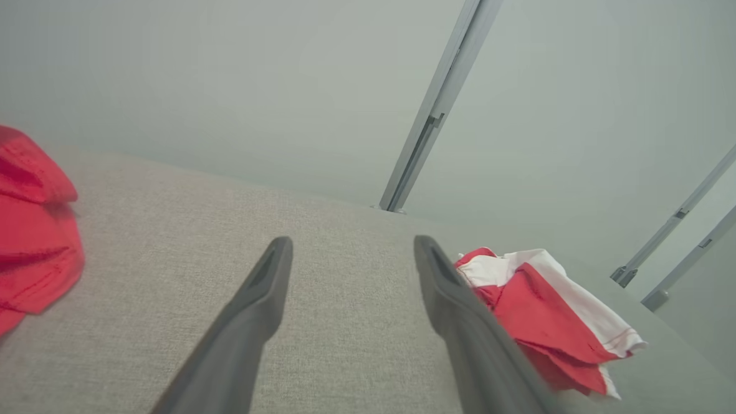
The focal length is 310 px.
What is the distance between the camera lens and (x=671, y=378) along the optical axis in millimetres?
345

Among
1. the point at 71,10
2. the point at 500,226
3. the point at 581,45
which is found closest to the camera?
the point at 71,10

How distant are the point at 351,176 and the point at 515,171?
0.443 m

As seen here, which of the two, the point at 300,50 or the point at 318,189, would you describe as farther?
the point at 318,189

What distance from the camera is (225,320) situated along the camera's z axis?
0.231 ft

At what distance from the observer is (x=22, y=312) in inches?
6.24

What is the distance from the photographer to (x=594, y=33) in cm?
68.6

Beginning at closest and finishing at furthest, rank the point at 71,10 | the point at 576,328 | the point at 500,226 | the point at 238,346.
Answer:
1. the point at 238,346
2. the point at 576,328
3. the point at 71,10
4. the point at 500,226

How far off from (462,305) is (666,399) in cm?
42.1

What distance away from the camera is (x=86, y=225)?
0.235 m

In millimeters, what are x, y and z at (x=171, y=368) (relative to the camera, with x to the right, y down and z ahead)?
(-115, 94, 167)

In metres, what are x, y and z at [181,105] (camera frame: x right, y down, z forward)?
(-0.358, -0.197, 0.580)

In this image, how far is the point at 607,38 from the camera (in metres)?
0.697

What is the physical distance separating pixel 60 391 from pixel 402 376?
0.202 meters

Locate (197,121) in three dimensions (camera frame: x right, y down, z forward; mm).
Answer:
(-339, -171, 600)

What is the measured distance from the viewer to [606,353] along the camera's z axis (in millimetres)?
236

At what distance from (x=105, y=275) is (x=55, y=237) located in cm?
4.0

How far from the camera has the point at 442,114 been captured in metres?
0.719

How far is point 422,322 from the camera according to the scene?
273 millimetres

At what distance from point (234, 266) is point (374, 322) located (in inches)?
5.05

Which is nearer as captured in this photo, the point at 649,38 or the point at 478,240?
the point at 478,240

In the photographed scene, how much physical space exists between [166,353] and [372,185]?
62.3 centimetres

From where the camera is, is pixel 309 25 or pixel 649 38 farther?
pixel 649 38
